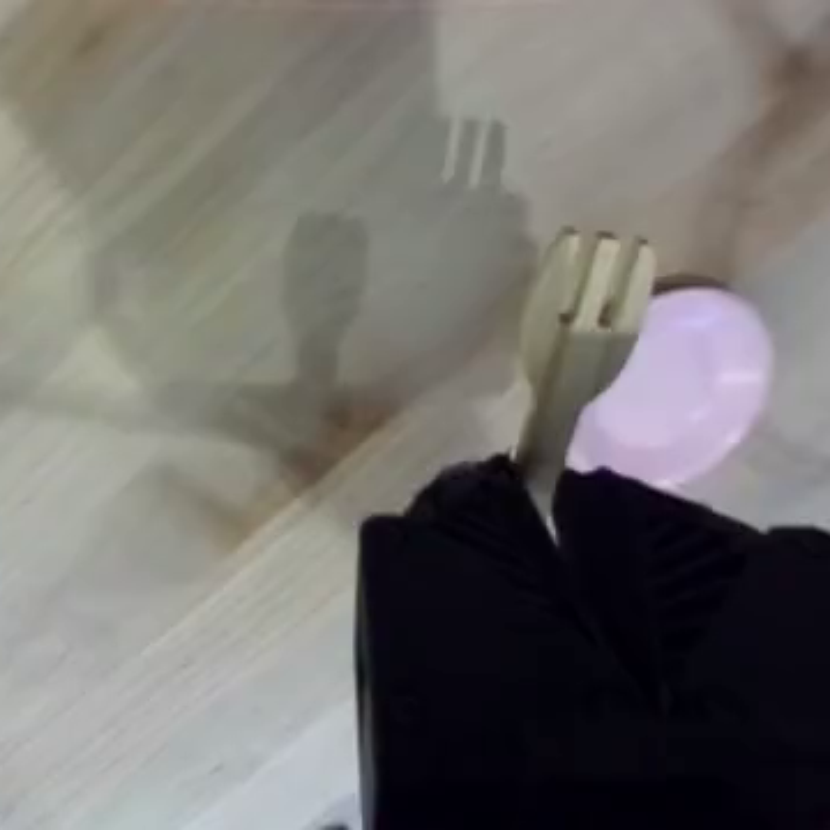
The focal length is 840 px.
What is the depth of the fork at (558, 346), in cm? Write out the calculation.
Actual size ≈ 2.4 cm
Opposite edges: (519, 333), (620, 367)
Apparent size = sqrt((620 - 519)^2 + (367 - 333)^2) = 107 px
Depth = focal length * actual size / apparent size = 840 * 2.4 / 107 = 18.8 cm
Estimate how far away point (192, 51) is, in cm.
22.3
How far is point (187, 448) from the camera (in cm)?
27.8
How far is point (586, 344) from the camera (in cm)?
18.8
